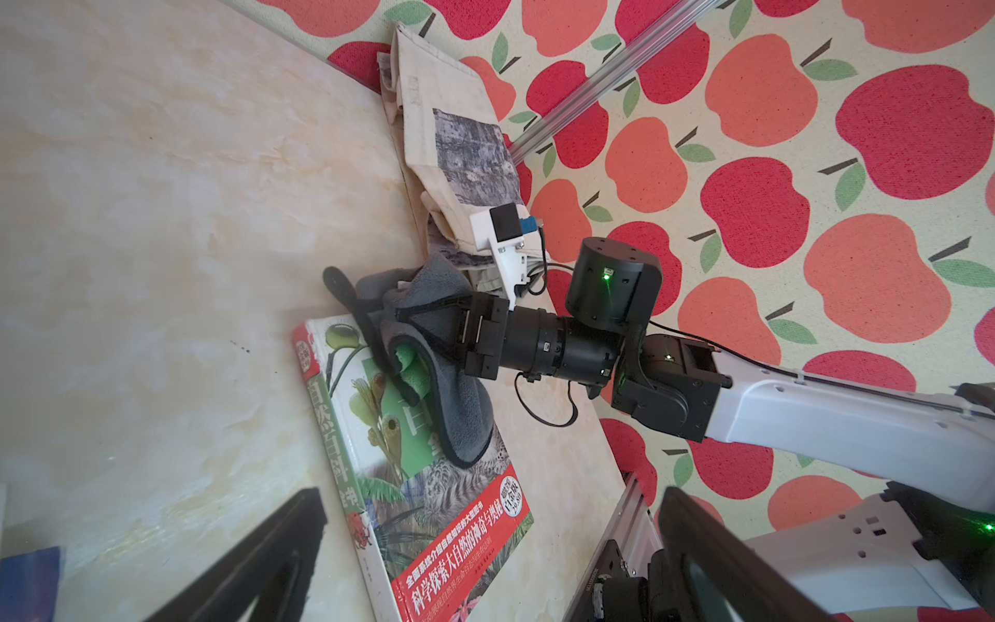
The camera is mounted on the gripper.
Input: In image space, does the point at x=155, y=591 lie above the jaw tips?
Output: No.
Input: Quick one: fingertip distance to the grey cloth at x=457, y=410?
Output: 22.2 centimetres, roughly.
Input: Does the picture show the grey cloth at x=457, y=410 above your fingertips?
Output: Yes.
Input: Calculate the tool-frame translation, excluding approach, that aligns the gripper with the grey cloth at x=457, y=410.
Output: It's 3.0 centimetres to the left and 13.2 centimetres down in the gripper's frame.
